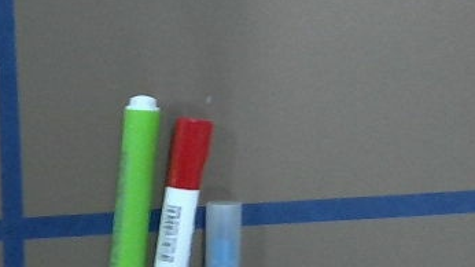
(1) After rotating the image a quarter turn to the left, would the blue pen located at (x=223, y=214) sit below or above the lime green pen located at (x=140, y=113)?
Solution: above
(2) Suppose the robot spins its wrist half a turn around the camera's viewing axis. Would the lime green pen located at (x=140, y=113) then appear right or left of the blue pen located at (x=223, y=214)?
Solution: right
